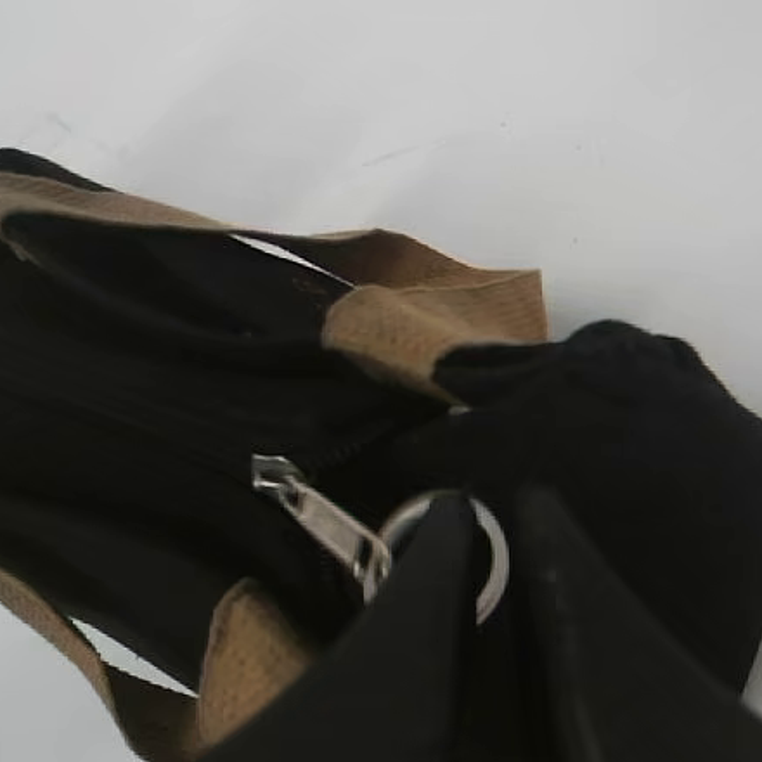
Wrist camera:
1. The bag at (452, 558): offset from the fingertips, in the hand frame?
Left by 0.005 m, up by 0.015 m, back by 0.019 m
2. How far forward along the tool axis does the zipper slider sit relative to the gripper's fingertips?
About 0.029 m
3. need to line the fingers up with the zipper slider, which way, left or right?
Left
